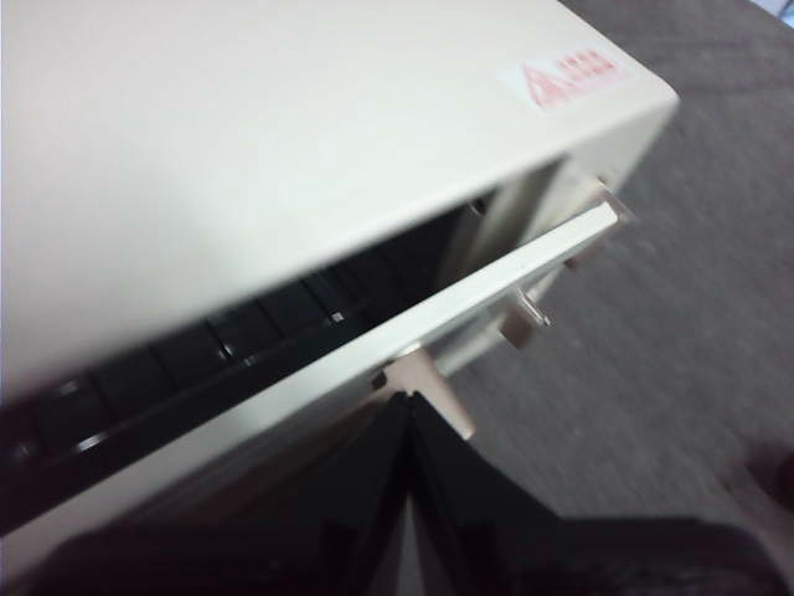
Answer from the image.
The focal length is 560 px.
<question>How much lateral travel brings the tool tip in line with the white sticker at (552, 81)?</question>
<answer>Right: 3.9 centimeters</answer>
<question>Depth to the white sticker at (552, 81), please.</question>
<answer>About 15.6 centimeters</answer>
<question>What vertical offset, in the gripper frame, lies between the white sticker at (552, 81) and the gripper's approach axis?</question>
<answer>Up: 7.2 centimeters</answer>
